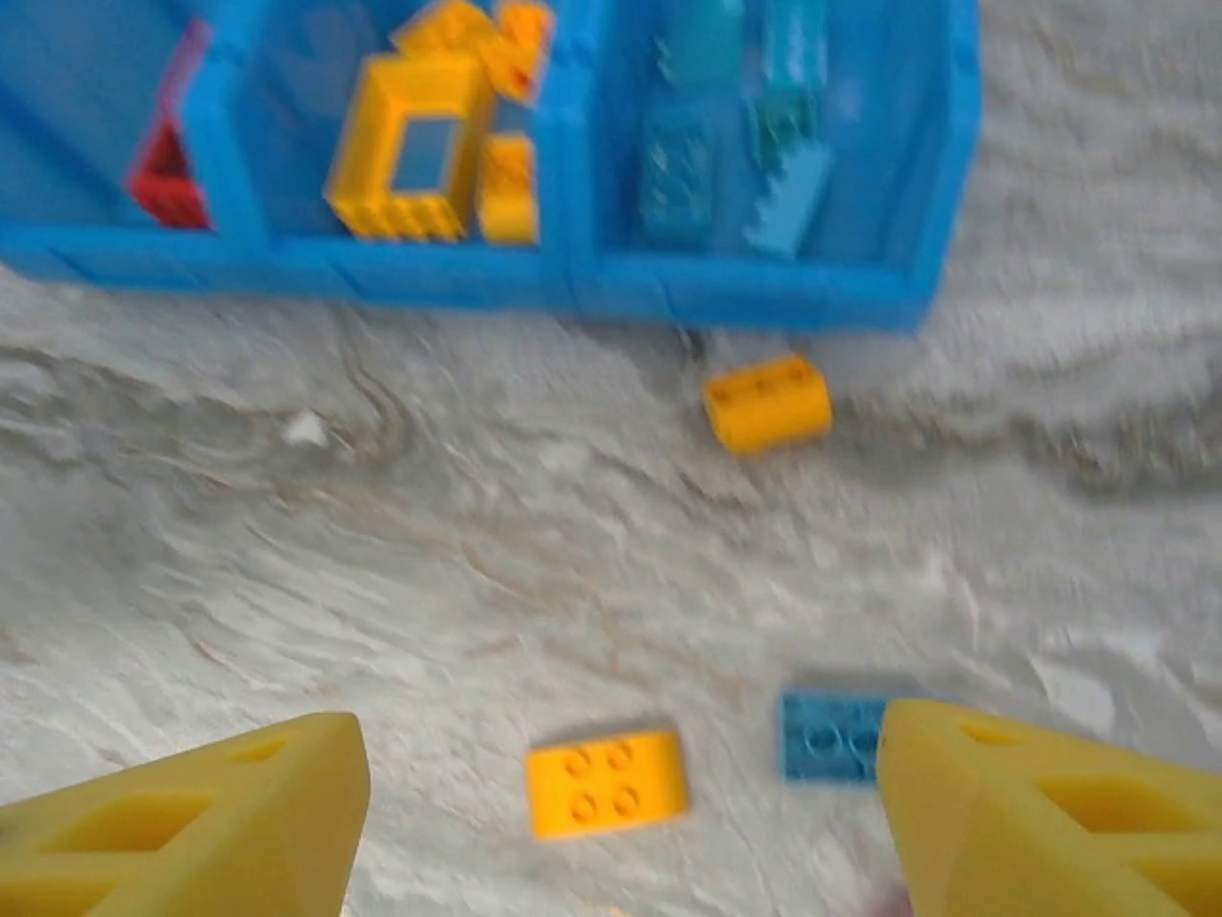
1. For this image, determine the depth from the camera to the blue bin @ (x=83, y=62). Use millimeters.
Approx. 399 millimeters.
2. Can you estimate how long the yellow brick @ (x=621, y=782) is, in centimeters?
Approx. 6.1 centimeters.
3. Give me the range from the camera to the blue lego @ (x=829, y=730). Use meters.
Approx. 0.278 meters.
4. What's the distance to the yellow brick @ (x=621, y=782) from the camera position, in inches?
Approx. 11.1 inches.
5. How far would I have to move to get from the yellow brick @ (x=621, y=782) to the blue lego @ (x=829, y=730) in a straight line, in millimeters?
Approx. 81 millimeters.
